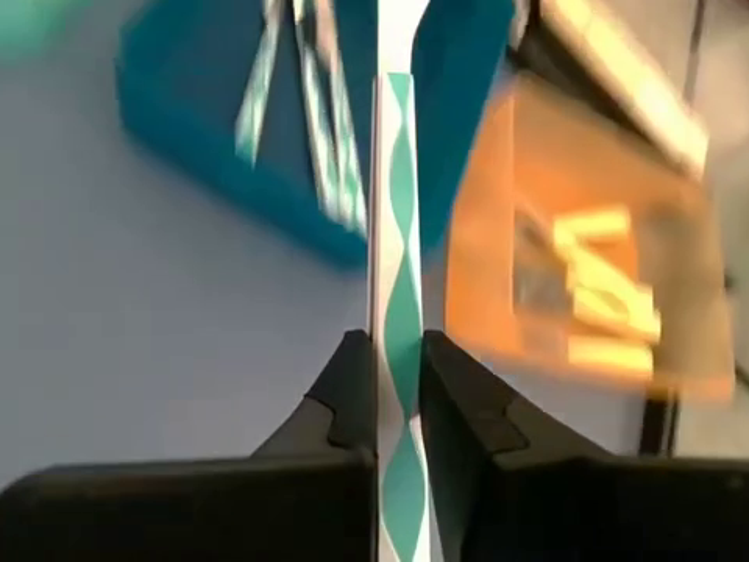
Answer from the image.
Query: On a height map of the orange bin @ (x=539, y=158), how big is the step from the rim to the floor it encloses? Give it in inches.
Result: 2
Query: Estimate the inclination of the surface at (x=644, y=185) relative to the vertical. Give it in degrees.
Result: 13
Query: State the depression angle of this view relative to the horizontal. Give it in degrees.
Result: 55
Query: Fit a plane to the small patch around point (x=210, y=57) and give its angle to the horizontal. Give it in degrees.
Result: 1
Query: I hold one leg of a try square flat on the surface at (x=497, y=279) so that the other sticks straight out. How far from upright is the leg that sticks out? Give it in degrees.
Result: 84
